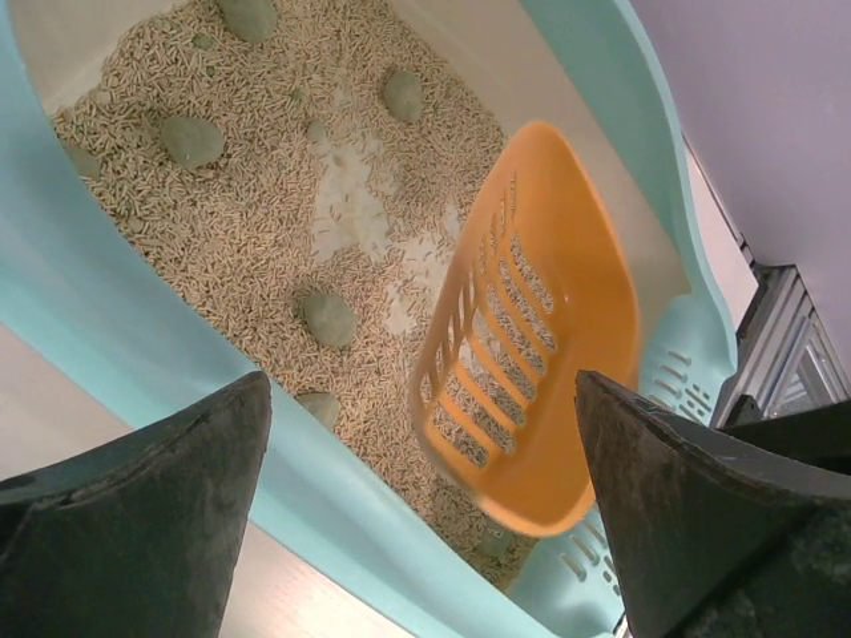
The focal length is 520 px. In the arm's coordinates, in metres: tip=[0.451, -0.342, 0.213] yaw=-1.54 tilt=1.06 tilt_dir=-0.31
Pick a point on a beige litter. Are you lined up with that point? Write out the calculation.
Beige litter: pixel (353, 213)
Going straight down, the gripper lands at: (262, 376)
Offset right in the picture ≈ 0.057 m
Offset up in the picture ≈ 0.109 m
Picture right, in the arm's axes = (cos(yaw), sin(yaw)) = (cos(-1.54), sin(-1.54)) = (0.031, -1.000)
Picture up, in the arm's axes = (-sin(yaw), cos(yaw)) = (1.000, 0.031)
Move = offset right × picture right + offset up × picture up = 0.057 × (0.031, -1.000) + 0.109 × (1.000, 0.031) = (0.111, -0.054) m
Target = tip + move = (0.451, -0.342) + (0.111, -0.054) = (0.562, -0.396) m
Length of the move = √(0.111² + (-0.054)²) = 0.123 m
Lined up (within 0.02 m)? 0.123 ≥ 0.02, so no
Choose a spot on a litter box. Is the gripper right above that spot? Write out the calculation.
Litter box: pixel (84, 299)
Going straight down, the gripper lands at: (262, 376)
Offset right in the picture ≈ -0.085 m
Offset up in the picture ≈ 0.025 m
Picture right, in the arm's axes = (cos(yaw), sin(yaw)) = (cos(-1.54), sin(-1.54)) = (0.031, -1.000)
Picture up, in the arm's axes = (-sin(yaw), cos(yaw)) = (1.000, 0.031)
Move = offset right × picture right + offset up × picture up = -0.085 × (0.031, -1.000) + 0.025 × (1.000, 0.031) = (0.022, 0.086) m
Target = tip + move = (0.451, -0.342) + (0.022, 0.086) = (0.473, -0.256) m
Length of the move = √(0.022² + 0.086²) = 0.089 m
Lined up (within 0.02 m)? 0.089 ≥ 0.02, so no
